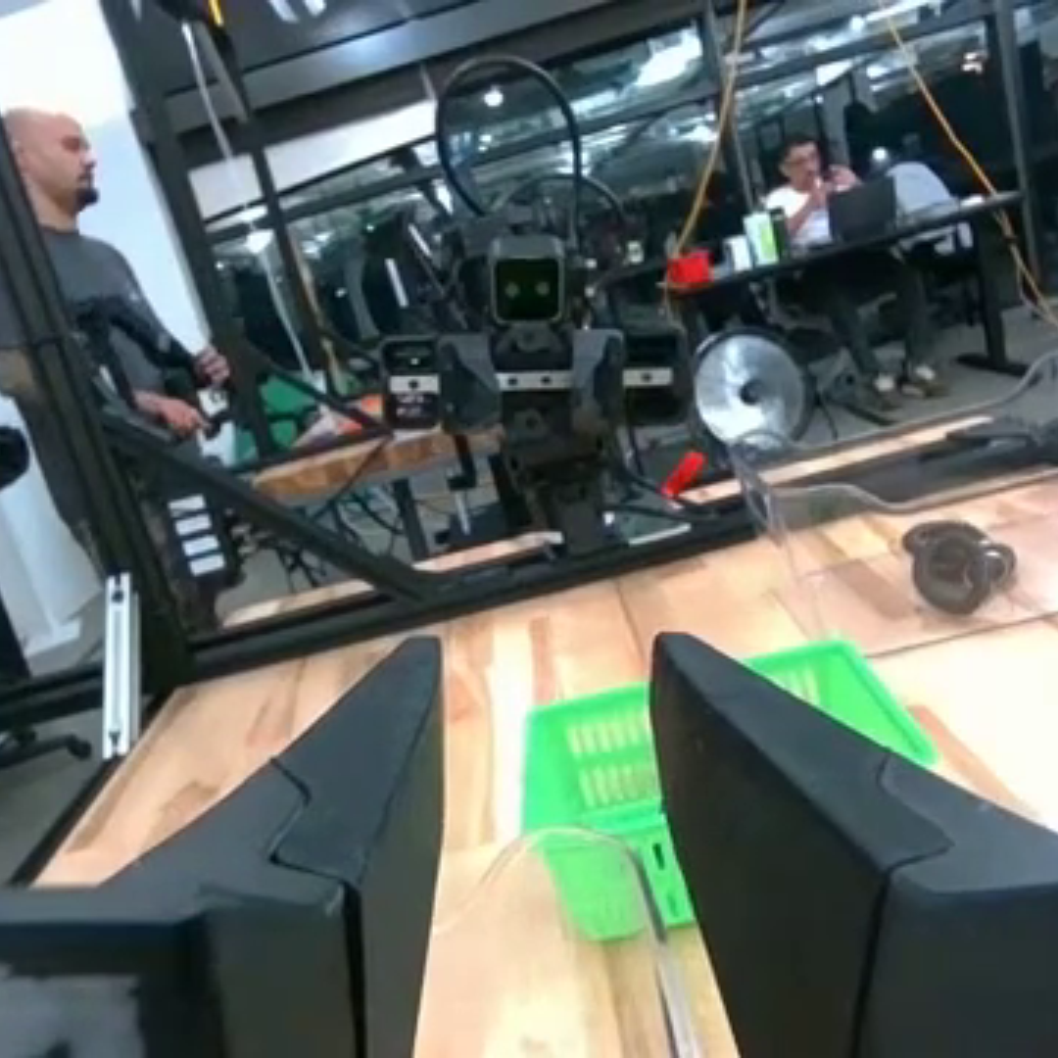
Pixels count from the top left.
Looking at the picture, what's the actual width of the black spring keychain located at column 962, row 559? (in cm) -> That'd be about 6.0 cm.
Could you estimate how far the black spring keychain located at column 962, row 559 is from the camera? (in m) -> I'd say 0.509 m.
